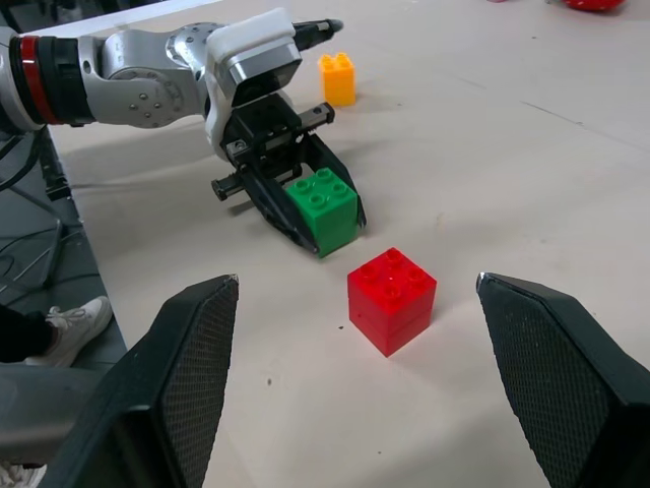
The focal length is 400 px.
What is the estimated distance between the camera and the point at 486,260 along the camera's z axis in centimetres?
23.6

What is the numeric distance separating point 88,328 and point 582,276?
47.82 inches

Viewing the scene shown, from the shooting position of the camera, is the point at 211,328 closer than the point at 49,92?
Yes

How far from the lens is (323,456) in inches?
6.68

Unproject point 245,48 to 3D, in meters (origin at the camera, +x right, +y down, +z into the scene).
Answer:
(-0.038, -0.098, 0.203)

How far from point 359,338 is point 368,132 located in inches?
8.09

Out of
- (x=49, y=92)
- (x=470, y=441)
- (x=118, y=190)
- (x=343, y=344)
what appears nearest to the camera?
(x=470, y=441)

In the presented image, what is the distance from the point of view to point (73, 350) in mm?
1081

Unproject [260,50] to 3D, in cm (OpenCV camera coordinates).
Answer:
(-3.1, -9.9, 20.6)

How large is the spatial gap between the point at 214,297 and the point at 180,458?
0.03 m

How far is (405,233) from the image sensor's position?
0.26 m

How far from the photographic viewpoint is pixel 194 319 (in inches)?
2.85

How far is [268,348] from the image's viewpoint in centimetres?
21.0

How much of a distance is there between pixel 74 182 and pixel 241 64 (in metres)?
0.22

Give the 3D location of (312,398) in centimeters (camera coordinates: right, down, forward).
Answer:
(-0.4, 7.3, 18.9)

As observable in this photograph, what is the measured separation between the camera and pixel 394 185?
0.30 metres

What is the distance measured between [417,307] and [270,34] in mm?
155

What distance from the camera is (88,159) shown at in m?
0.37

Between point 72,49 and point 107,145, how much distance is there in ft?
0.43

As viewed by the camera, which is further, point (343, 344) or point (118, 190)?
point (118, 190)

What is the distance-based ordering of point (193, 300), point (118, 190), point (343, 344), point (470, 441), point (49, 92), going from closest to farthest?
point (193, 300) < point (470, 441) < point (343, 344) < point (49, 92) < point (118, 190)

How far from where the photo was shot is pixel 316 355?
0.672 feet

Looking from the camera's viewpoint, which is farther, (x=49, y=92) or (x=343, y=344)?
(x=49, y=92)
